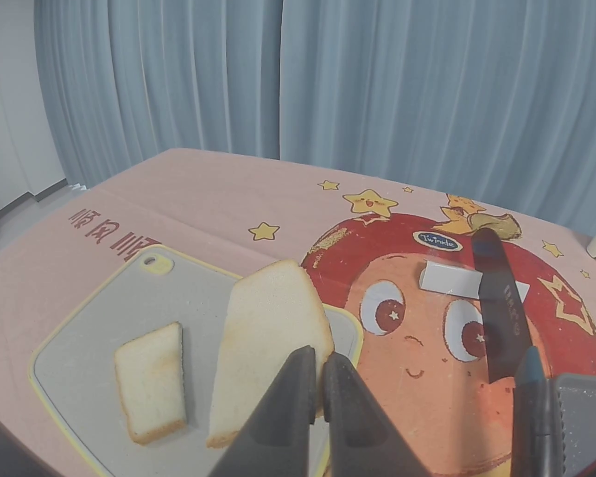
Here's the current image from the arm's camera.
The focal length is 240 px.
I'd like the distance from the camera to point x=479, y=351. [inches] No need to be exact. Roughly 6 in
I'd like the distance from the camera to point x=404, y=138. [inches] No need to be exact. Roughly 30 in
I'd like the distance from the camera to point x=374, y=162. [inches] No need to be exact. Roughly 34 in
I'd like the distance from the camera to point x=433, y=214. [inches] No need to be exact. Roughly 13 in
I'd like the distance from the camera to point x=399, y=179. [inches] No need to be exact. Roughly 34 in
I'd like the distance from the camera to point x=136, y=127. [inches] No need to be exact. Roughly 51 in
